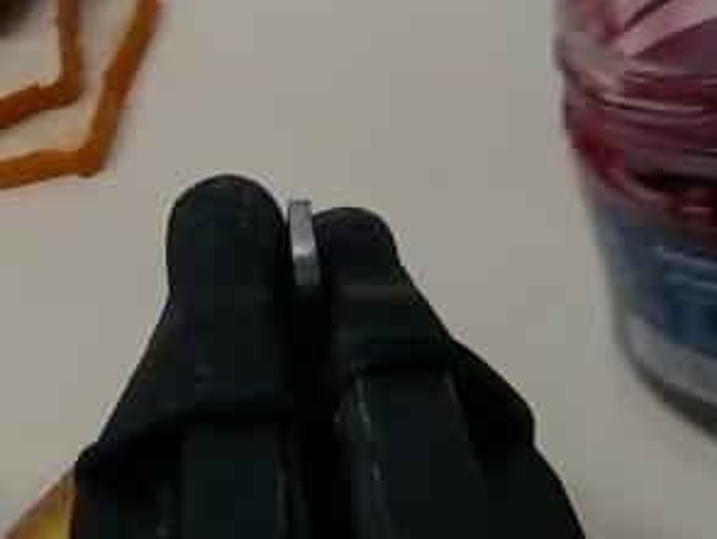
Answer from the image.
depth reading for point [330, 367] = 7.4 centimetres.
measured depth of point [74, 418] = 23.4 centimetres.
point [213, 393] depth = 6.6 centimetres.
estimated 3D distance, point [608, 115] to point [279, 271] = 6.8 centimetres.
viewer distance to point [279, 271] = 8.6 centimetres.
